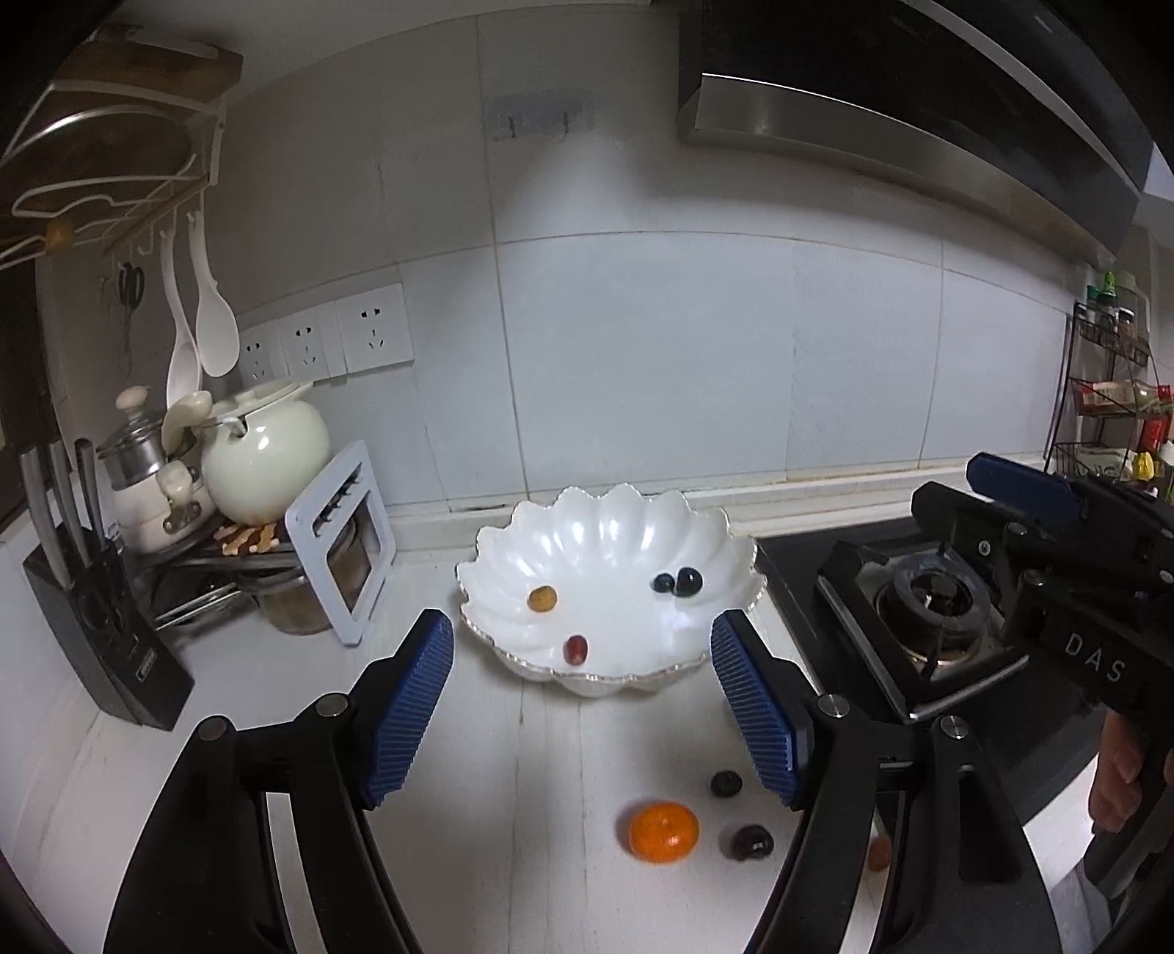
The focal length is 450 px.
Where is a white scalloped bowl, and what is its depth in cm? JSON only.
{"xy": [601, 551], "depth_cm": 51.1}
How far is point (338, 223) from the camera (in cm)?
38.0
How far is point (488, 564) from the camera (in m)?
0.445
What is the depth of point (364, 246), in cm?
39.8
